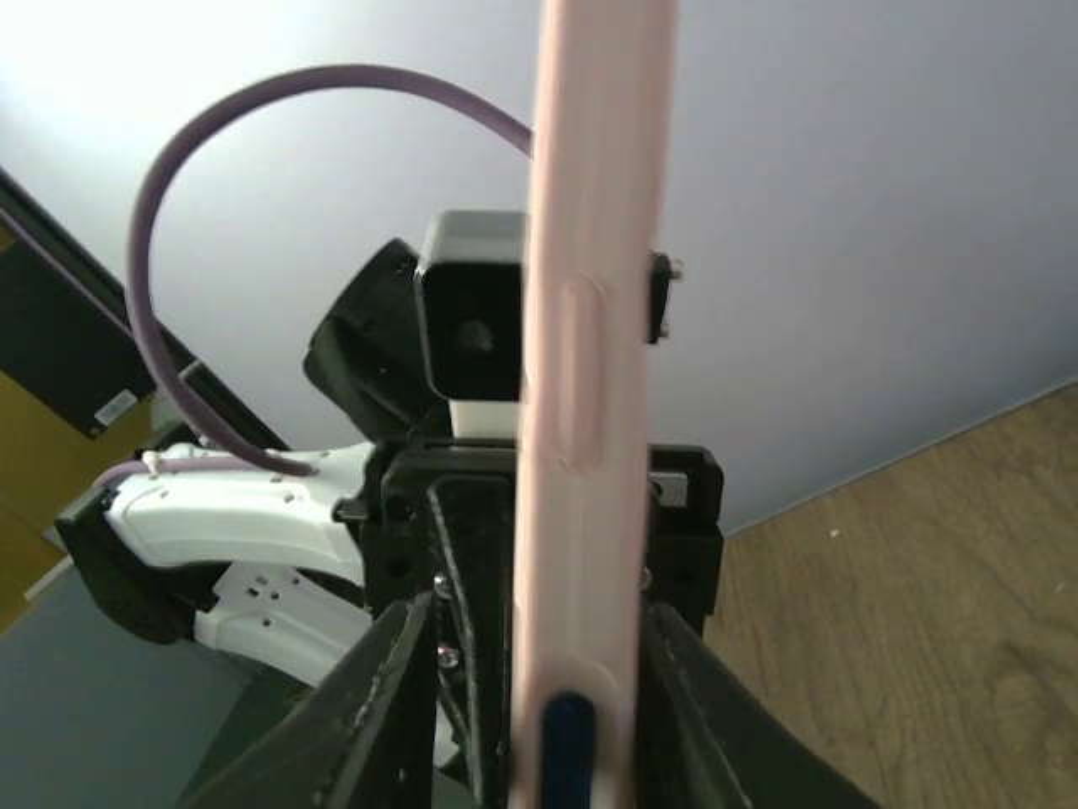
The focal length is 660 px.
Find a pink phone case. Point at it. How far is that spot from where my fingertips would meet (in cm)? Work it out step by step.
Where the fingertips would meet: pixel (546, 641), depth ≈ 9.5 cm
Pink phone case: pixel (608, 51), depth ≈ 5.9 cm
Ahead = object depth − fingertip depth = 5.9 − 9.5 = -3.6 cm
Right of the fingertips ≈ 0.5 cm
Down from the fingertips ≈ -6.6 cm
Straight-line distance = √(ahead² + right² + down²) = √((-3.6)² + 0.5² + (-6.6)²) = 7.5 cm
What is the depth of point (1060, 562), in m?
0.429
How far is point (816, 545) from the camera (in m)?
0.574
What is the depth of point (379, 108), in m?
0.560
